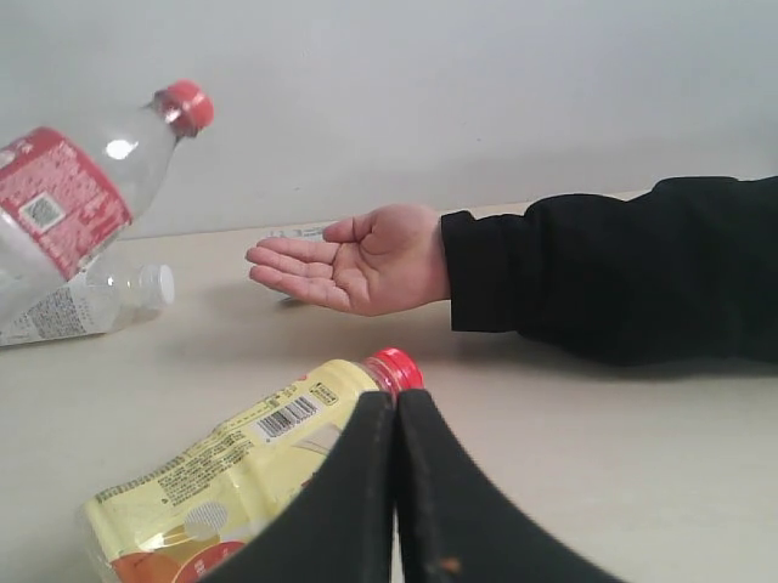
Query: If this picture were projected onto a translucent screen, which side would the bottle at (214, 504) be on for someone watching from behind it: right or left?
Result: right
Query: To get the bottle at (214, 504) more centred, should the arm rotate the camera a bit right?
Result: no
